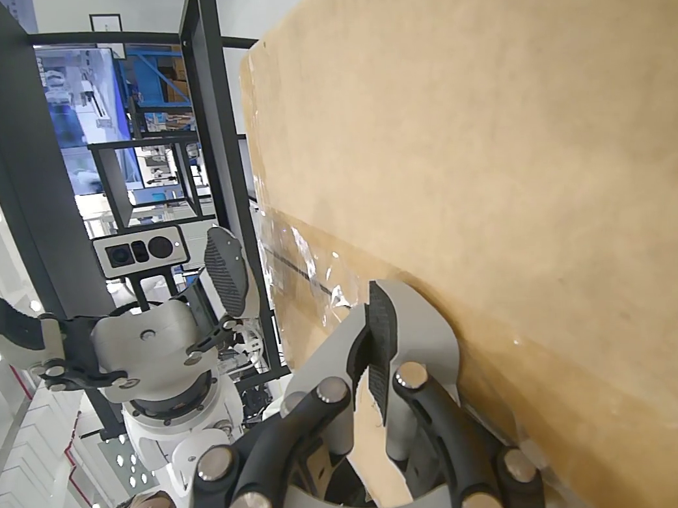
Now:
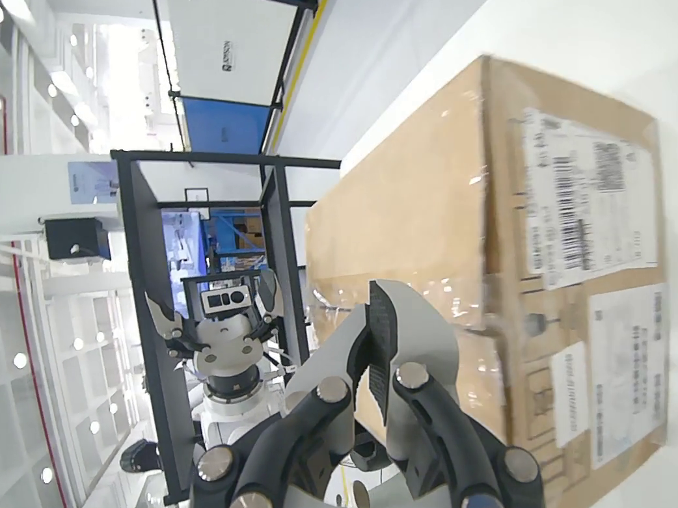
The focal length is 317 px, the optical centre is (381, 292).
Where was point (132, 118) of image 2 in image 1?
out of view
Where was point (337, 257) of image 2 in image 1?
[308, 190]
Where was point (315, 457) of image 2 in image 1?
on the gripper
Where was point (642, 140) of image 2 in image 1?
out of view
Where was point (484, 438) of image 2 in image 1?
on the gripper
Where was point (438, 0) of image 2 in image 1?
out of view
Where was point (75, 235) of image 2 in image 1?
out of view
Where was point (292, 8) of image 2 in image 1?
out of view
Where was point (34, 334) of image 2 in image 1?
out of view
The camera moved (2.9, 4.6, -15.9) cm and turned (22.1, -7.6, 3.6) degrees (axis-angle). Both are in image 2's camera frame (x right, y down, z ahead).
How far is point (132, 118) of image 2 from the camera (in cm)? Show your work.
Same point in image 1: out of view, so can't triangulate
Estimated depth ≈ 393.8 cm
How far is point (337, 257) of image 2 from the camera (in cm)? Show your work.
Same point in image 1: (308, 190)
Lens distortion: small
Without the rotation = (308, 190) rotated by (-22.1, 7.6, -3.6) degrees = (352, 320)
Disparity in y = 320 - 257 = 63 px
Pixels from centre = 320 - 292 = 28 px
Depth = (focal length · move down - pixels from centre · move ahead) / disparity = (317 · 4.6 - 28 · (-15.9)) / 63 = (1458.2 - (-445.2)) / 63 = 1903.4 / 63 = 30.2 cm
